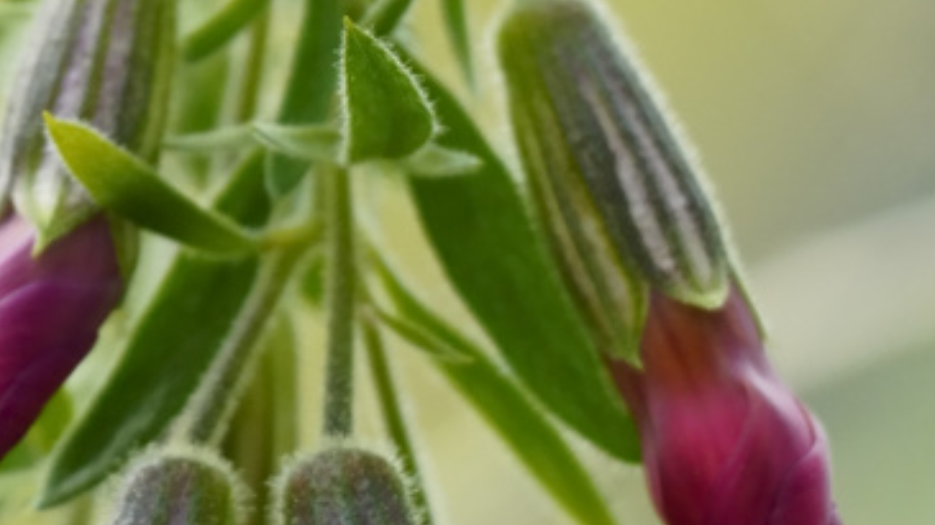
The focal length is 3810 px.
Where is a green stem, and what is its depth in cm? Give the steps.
Location: (339, 303)
Endpoints: (336, 162), (341, 439)
Apparent span = √((341 - 336)² + (439 - 162)²) = 277 px
True span ≈ 1.2 cm
Distance from the camera = focal length × true span / apparent span = 3810 × 1.2 / 277 = 16.5 cm
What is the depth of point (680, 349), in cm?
16.8
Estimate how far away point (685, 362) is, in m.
0.167
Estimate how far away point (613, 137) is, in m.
0.174
